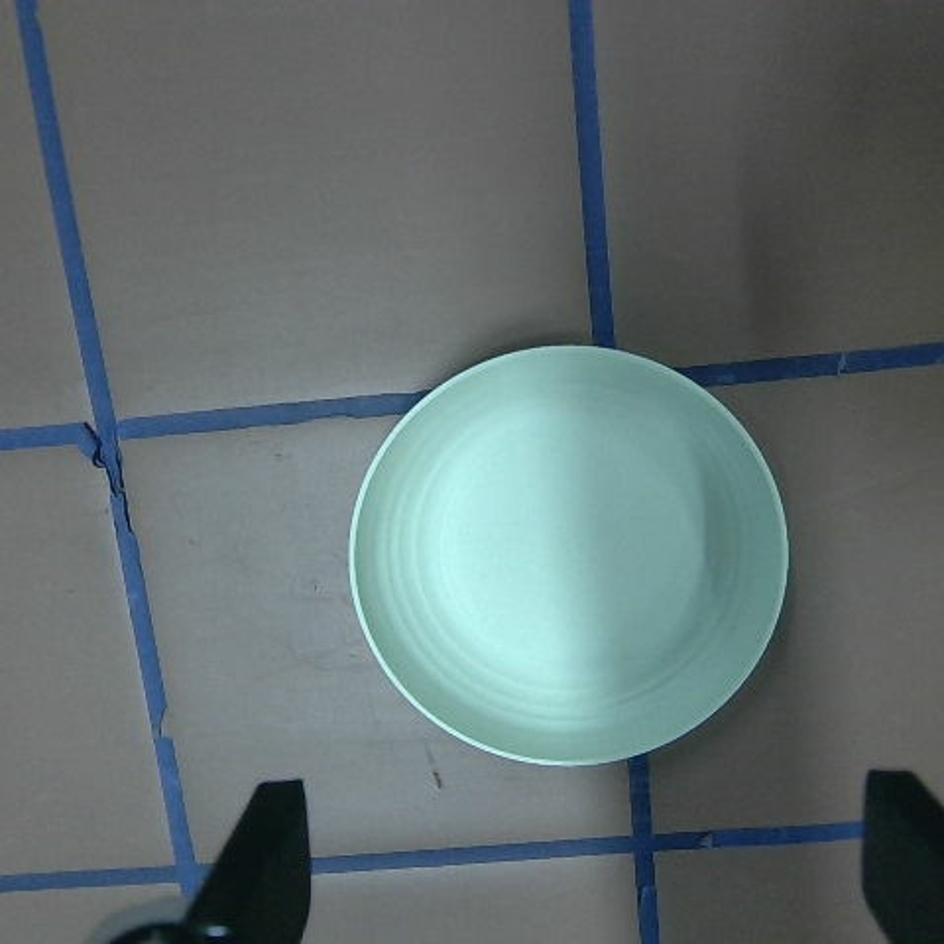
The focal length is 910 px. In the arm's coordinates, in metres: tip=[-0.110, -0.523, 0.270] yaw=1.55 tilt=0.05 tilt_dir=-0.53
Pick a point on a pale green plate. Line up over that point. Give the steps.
Pale green plate: at (571, 535)
Going straight down, the gripper lands at: (553, 504)
Gap right in the image ≈ 0.008 m
Gap up in the image ≈ -0.016 m
Image right, in the arm's axes = (cos(yaw), sin(yaw)) = (cos(1.55), sin(1.55)) = (0.021, 1.000)
Image up, in the arm's axes = (-sin(yaw), cos(yaw)) = (-1.000, 0.021)
Move = gap right × image right + gap up × image up = 0.008 × (0.021, 1.000) + (-0.016) × (-1.000, 0.021) = (0.016, 0.008) m
New position = tip + move = (-0.110, -0.523) + (0.016, 0.008) = (-0.094, -0.515) m
Distance to move = √(0.016² + 0.008²) = 0.018 m
Lined up already (within 0.02 m)? 0.018 < 0.02, so yes
